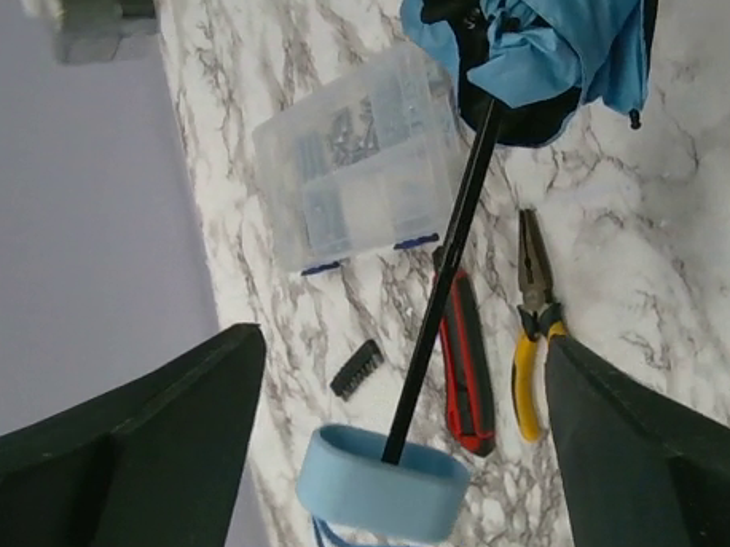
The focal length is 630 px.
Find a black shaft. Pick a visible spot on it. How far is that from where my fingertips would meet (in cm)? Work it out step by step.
Where the fingertips would meet: pixel (399, 351), depth: about 14.9 cm
Black shaft: pixel (470, 188), depth: about 20.1 cm
Forward = object depth - fingertip depth = 20.1 - 14.9 = 5.2 cm
Right of the fingertips: about 2.1 cm
Down from the fingertips: about -4.6 cm
Distance = sqrt(forward^2 + right^2 + down^2) = sqrt(5.2^2 + 2.1^2 + (-4.6)^2) = 7.3 cm
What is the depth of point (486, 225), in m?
0.458
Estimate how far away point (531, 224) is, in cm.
42.8
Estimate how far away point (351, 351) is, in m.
0.580
